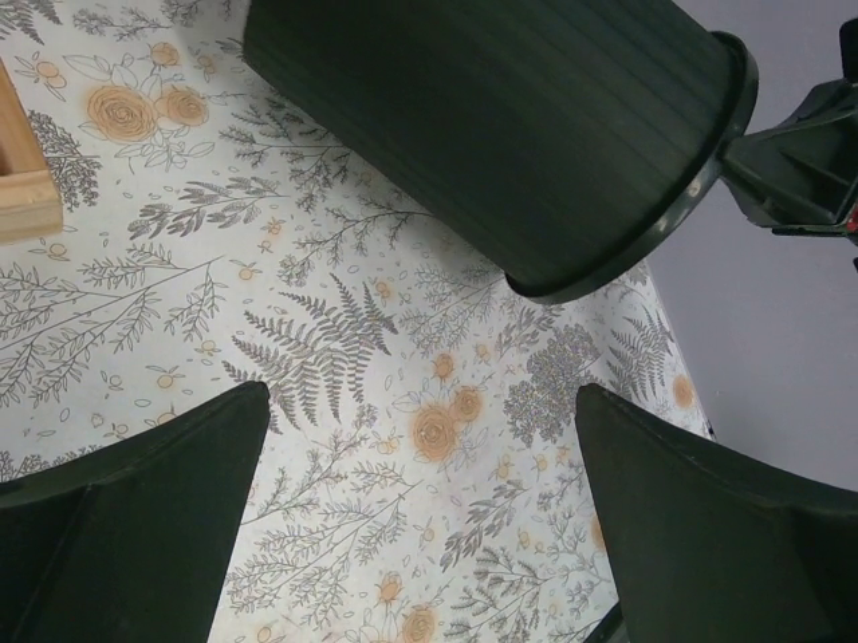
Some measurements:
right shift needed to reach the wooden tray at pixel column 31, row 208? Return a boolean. false
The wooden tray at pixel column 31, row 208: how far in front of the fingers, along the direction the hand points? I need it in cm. 13.2 cm
